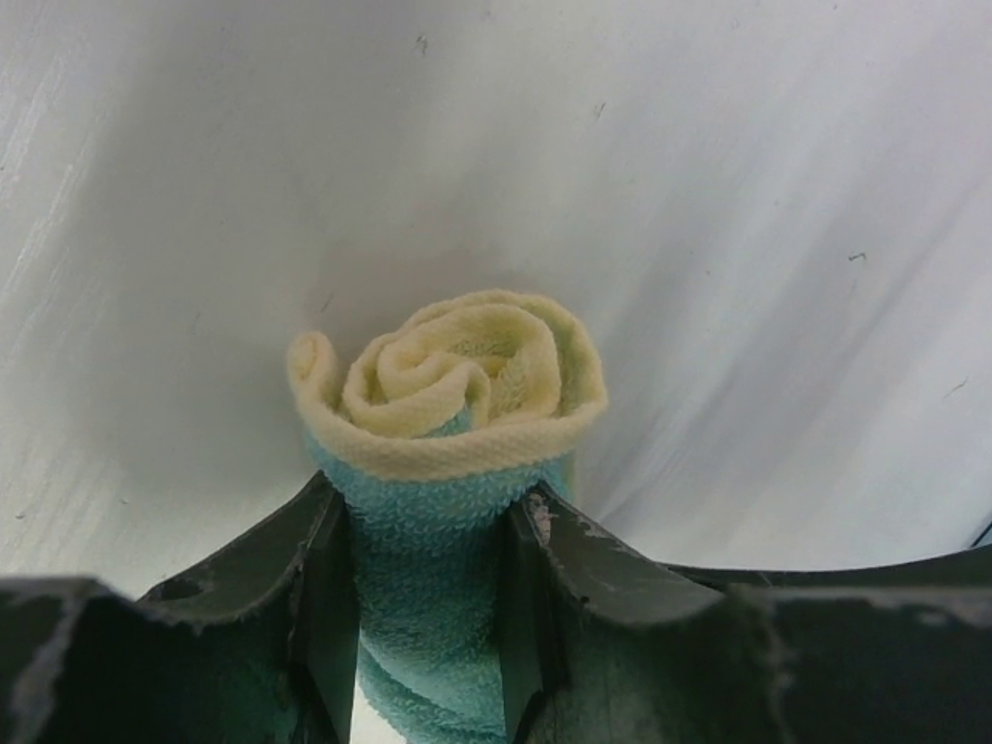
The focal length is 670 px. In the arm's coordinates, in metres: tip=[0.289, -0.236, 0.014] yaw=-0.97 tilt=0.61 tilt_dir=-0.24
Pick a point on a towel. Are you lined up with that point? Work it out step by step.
Towel: pixel (456, 414)
Where the gripper would land if it went straight down: (411, 439)
Error right in the picture ~ -0.007 m, after correcting for the viewing angle (in raw pixels, the point is right of the landing spot)
Error up in the picture ~ 0.027 m
Picture right, in the arm's axes = (cos(yaw), sin(yaw)) = (cos(-0.97), sin(-0.97)) = (0.565, -0.825)
Picture up, in the arm's axes = (-sin(yaw), cos(yaw)) = (0.825, 0.565)
Move = error right * picture right + error up * picture up = -0.007 * (0.565, -0.825) + 0.027 * (0.825, 0.565) = (0.018, 0.021) m
Goal = tip + move = (0.289, -0.236) + (0.018, 0.021) = (0.307, -0.215) m
Length of the move = sqrt(0.018**2 + 0.021**2) = 0.028 m
Lined up (within 0.02 m)? 0.028 >= 0.02, so no
